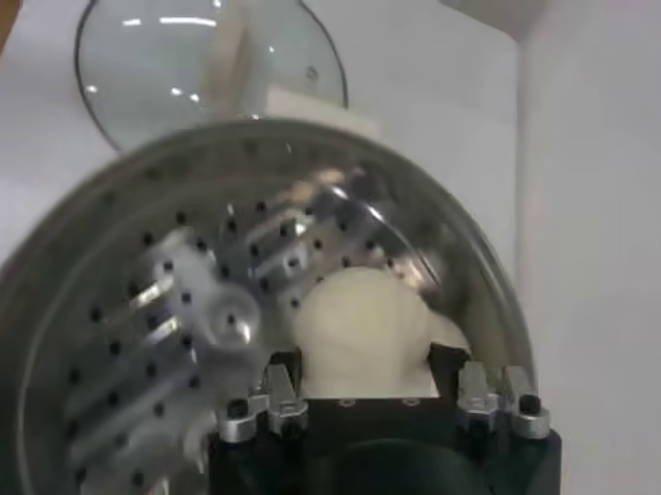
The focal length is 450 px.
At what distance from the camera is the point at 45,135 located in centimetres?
43.4

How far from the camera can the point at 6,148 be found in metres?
0.422

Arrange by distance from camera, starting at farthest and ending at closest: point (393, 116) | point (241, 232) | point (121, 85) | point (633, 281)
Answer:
point (393, 116)
point (121, 85)
point (633, 281)
point (241, 232)

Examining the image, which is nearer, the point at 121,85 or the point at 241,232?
the point at 241,232

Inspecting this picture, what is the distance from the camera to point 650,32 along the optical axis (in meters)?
0.462

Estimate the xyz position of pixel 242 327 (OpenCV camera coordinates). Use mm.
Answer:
(-57, 53, 295)

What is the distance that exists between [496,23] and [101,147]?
0.577 meters

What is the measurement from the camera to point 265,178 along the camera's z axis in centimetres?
31.9

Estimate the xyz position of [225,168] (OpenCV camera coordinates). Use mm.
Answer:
(-69, -52, 299)

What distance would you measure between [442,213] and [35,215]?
1.189 ft

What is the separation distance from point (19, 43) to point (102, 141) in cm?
12.3

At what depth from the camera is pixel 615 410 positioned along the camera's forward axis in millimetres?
394

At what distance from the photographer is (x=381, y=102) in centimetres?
55.0

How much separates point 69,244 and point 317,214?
158 mm

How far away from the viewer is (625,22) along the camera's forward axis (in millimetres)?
499

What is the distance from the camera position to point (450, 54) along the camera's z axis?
60.7 cm

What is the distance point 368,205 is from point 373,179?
0.026m

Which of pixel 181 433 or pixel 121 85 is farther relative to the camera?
pixel 121 85

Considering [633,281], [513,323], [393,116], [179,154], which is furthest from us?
[393,116]

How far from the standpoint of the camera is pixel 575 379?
44.2cm

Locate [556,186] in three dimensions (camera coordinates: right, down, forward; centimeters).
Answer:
(27.6, -7.5, 53.3)

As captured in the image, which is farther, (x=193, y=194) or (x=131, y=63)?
(x=131, y=63)

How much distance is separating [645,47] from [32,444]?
0.631 m
